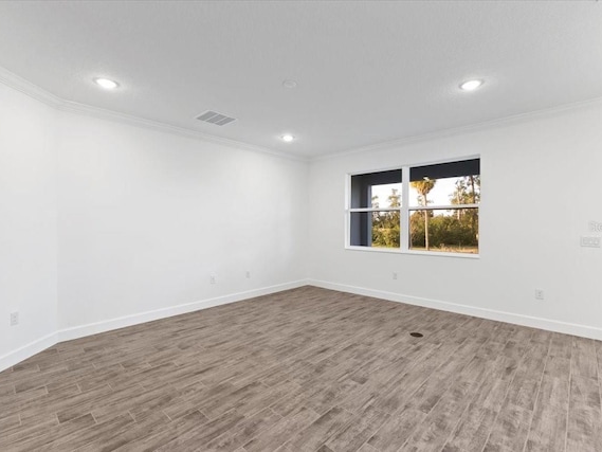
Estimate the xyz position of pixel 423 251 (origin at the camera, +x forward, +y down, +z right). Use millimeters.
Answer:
(4757, 419, 2029)

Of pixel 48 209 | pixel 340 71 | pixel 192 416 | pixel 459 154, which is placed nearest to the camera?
pixel 192 416

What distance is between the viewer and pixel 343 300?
16.5 ft

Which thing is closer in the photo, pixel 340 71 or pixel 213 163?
pixel 340 71

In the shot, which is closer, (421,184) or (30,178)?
(30,178)

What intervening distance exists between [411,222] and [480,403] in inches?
127

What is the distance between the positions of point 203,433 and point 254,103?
315 cm

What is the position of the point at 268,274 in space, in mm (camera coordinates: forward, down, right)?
(5526, 927, -618)

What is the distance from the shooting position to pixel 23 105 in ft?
9.56

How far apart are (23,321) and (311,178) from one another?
4.95 meters

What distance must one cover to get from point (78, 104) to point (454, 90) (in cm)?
420

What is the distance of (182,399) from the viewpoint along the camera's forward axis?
2177mm

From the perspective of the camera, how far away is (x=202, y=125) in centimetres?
414

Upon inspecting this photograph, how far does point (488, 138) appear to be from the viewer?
4.05 meters

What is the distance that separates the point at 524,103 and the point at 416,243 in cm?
241

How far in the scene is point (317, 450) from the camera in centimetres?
167

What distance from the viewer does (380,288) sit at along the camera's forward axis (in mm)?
5169

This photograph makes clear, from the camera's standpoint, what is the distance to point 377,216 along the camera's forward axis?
550cm

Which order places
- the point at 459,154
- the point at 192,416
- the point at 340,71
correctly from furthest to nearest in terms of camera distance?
1. the point at 459,154
2. the point at 340,71
3. the point at 192,416

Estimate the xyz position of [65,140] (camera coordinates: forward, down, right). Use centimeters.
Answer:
(335, -98, -270)

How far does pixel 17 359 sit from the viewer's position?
2770 millimetres

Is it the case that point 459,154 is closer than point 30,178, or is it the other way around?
point 30,178

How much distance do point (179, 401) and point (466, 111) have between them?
4.30 meters
